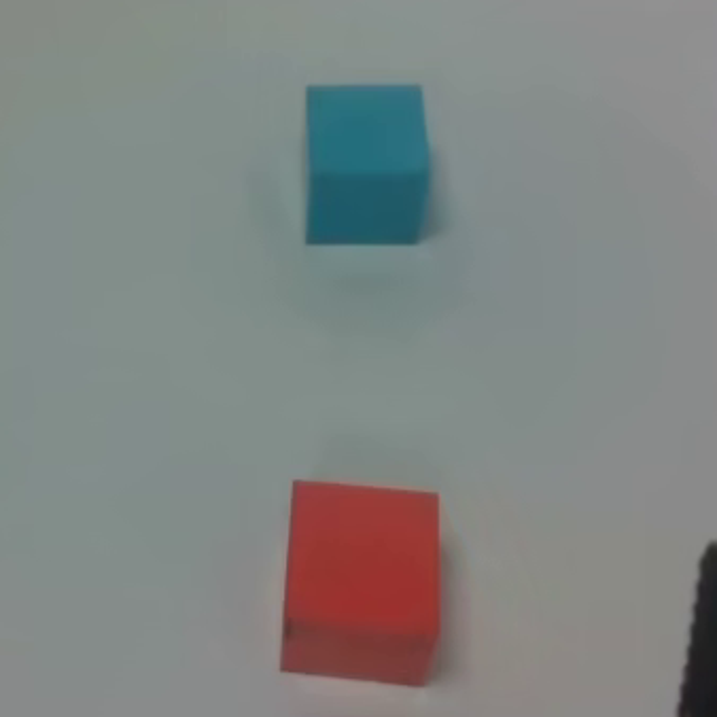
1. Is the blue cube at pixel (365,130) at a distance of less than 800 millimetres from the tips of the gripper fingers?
Yep
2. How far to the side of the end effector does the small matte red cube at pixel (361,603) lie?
Just about 50 millimetres to the right.
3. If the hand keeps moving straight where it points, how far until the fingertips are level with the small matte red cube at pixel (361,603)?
173 millimetres forward.
